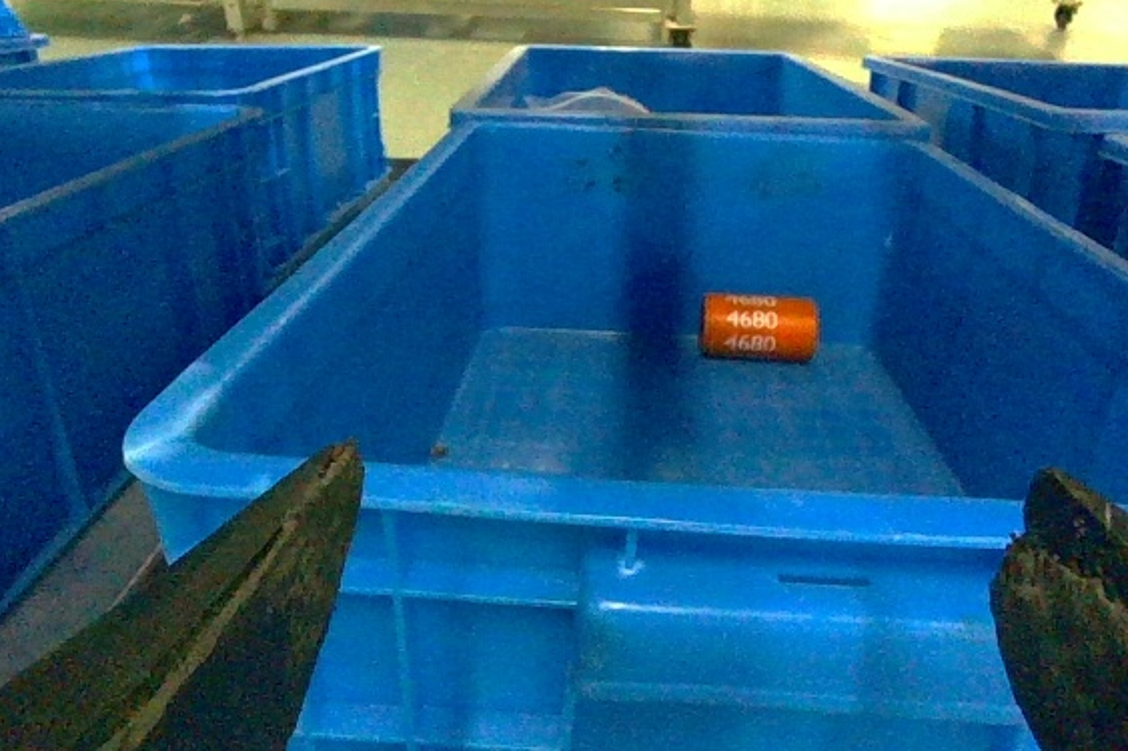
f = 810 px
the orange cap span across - 4.5 centimeters.
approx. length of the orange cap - 8.2 centimeters.
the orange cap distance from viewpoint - 56.1 centimeters.
